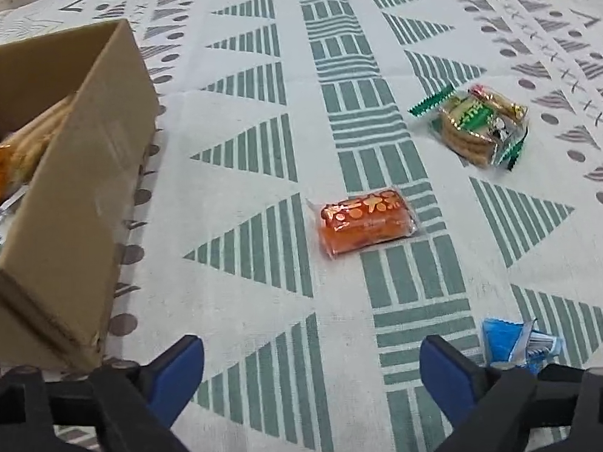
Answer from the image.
Say which is more distant from the camera: the green-edged biscuit pack or the blue packet at pixel [520, 343]. The green-edged biscuit pack.
In terms of depth, which comes first from the camera: the open cardboard box or the orange-ended cracker sleeve? The open cardboard box.
whats closer to the camera the orange packet at pixel [364, 222] or the patterned cloth The orange packet.
Measure the width of the orange packet at pixel [364, 222] from the image. Measure in mm. 29mm.
